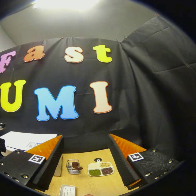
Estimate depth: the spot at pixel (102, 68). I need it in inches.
30.7 inches
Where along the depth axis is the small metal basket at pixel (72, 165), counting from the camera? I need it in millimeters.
331 millimeters
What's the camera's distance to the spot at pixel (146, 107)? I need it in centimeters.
65.0 centimeters
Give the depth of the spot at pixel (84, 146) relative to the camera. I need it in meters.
0.612 meters
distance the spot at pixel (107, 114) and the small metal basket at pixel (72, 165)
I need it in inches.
20.5 inches
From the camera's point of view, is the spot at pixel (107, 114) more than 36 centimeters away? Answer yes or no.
Yes
